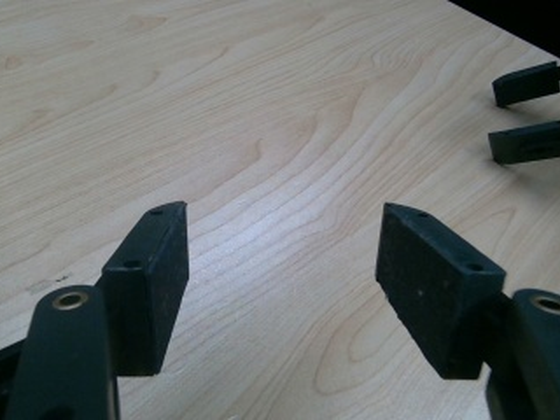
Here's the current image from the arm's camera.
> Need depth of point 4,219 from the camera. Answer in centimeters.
17.7 cm.
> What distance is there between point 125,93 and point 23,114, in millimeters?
63 mm.
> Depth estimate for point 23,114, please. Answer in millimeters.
219 mm.
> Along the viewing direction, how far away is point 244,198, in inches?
8.4 in.
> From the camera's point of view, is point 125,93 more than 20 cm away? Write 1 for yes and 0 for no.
1
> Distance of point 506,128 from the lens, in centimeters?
30.4 cm.
